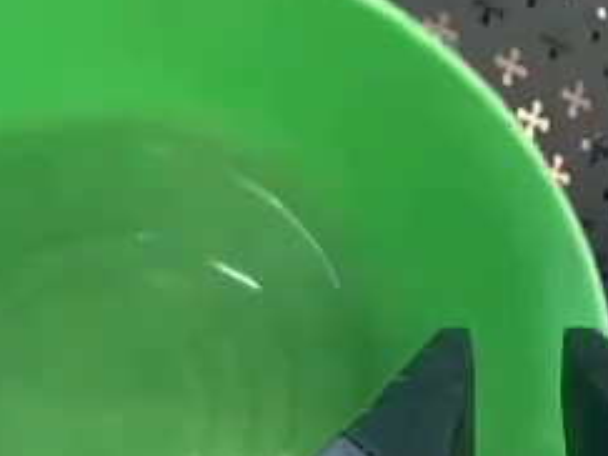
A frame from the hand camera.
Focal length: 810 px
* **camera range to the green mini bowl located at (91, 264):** 5.2 in
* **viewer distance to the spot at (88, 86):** 4.8 in
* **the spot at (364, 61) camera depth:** 4.5 in
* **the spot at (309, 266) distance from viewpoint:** 5.5 in
